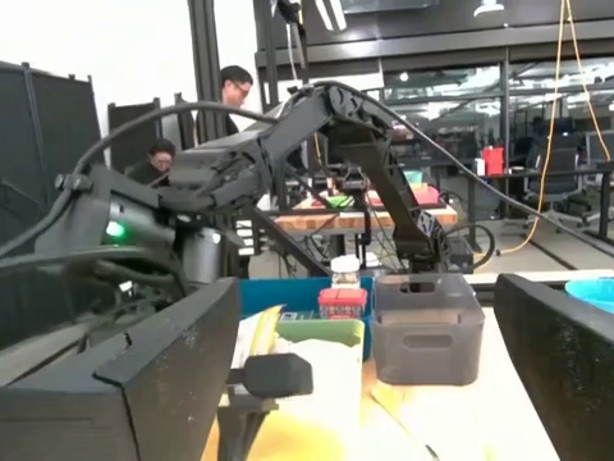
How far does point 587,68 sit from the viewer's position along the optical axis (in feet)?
13.173

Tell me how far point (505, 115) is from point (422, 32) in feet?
3.980

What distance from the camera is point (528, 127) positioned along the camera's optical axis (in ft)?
13.701

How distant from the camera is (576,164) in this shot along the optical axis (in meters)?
3.958

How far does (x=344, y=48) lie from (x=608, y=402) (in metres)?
4.720

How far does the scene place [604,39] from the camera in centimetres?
391.0

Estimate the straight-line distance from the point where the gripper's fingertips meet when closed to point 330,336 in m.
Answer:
0.458

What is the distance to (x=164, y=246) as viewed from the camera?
0.315 meters

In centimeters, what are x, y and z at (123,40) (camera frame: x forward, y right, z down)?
(394.3, -168.3, -175.2)

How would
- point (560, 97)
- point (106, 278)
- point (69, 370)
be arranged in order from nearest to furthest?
point (69, 370) < point (106, 278) < point (560, 97)

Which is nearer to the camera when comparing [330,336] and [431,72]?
[330,336]

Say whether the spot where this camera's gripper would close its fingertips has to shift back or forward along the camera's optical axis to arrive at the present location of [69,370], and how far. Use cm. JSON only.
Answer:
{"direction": "back", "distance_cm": 4.4}

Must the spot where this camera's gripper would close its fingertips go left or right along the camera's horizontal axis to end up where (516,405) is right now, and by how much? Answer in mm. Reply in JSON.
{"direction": "right", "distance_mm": 209}

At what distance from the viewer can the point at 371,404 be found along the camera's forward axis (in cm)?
46.6

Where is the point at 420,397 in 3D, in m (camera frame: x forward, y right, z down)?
(0.471, 0.131, 0.192)

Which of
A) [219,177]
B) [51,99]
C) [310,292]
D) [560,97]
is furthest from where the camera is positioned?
[560,97]

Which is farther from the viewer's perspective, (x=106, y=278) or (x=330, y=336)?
(x=330, y=336)

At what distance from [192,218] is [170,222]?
0.018 m

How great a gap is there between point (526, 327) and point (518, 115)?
4776 mm

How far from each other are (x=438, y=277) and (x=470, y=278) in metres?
0.197

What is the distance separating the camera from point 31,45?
136.14 inches

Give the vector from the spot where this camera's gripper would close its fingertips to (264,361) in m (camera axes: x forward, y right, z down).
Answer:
(0.176, -0.047, 0.070)

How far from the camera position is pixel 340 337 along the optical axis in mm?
543

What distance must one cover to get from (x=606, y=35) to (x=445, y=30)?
5.203 feet

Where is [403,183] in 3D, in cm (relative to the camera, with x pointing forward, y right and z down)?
(61.8, 14.6, -7.0)

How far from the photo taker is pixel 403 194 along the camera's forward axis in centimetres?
62.1

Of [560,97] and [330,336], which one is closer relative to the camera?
[330,336]
